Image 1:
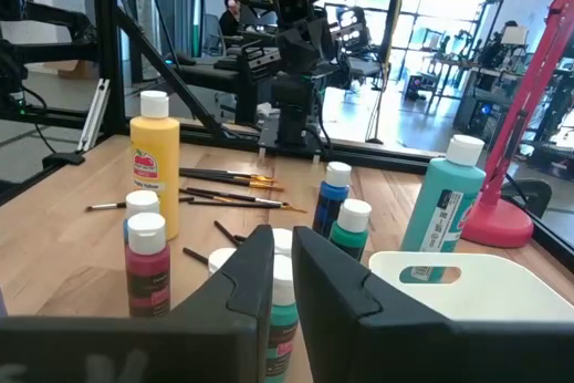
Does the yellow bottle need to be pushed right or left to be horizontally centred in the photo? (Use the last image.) right
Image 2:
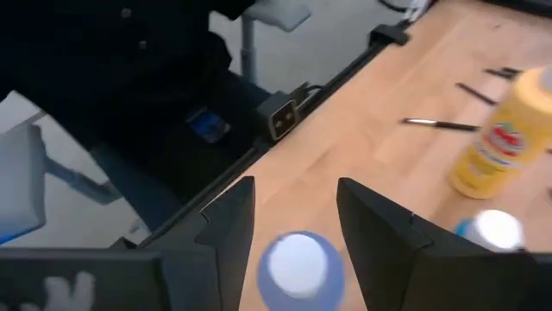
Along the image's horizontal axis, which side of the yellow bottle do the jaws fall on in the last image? left
